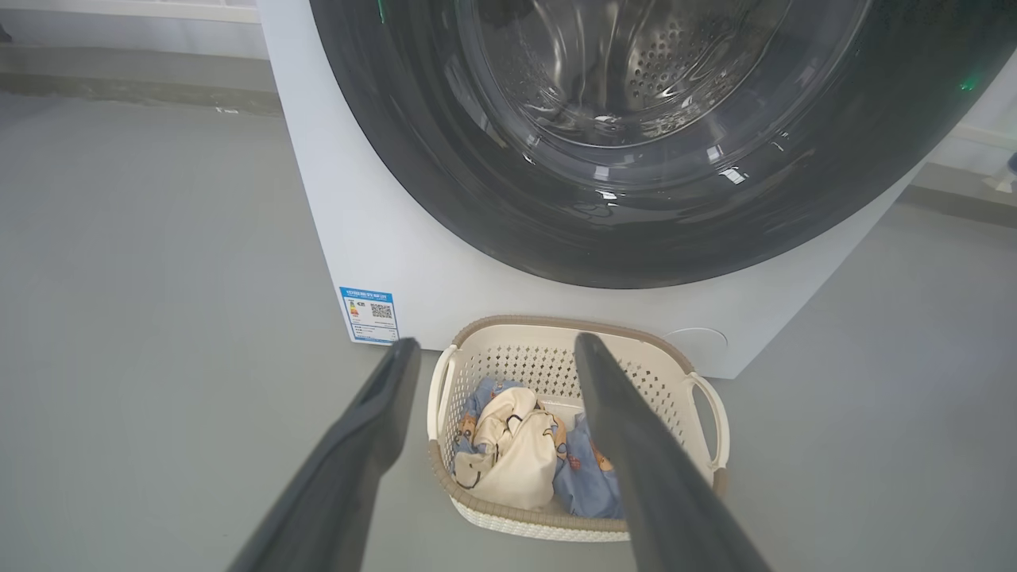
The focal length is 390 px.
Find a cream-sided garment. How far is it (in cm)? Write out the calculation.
Position in the image: (506, 475)
Edges: (473, 442), (555, 451)
Apparent size = √((555 − 473)² + (451 − 442)²) = 82 px
Physical size ≈ 9.0 cm
Distance from the camera = focal length × physical size ÷ apparent size = 390 × 9.0 ÷ 82 = 42.8 cm
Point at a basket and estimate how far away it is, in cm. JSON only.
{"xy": [510, 346], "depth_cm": 50.8}
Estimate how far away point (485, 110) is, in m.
0.345
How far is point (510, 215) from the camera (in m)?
0.374
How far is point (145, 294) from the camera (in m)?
0.606
